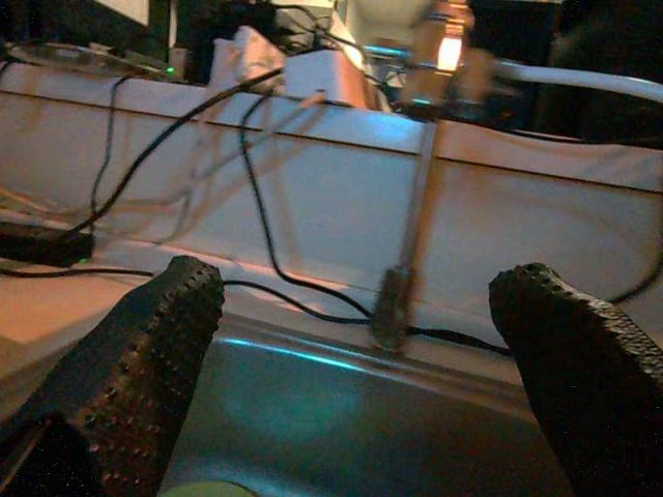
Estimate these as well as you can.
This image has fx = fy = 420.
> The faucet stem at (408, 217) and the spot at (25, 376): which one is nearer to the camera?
The spot at (25, 376) is nearer.
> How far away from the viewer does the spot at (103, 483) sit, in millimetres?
The camera is 54 millimetres from the spot at (103, 483).
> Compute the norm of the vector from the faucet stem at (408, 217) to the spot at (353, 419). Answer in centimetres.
Around 20.0 centimetres.
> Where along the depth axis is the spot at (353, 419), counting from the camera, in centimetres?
The camera is 39.5 centimetres from the spot at (353, 419).
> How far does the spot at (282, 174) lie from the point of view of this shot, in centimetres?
I'd estimate 45.3 centimetres.
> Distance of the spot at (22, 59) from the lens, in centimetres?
51.1 centimetres from the camera.
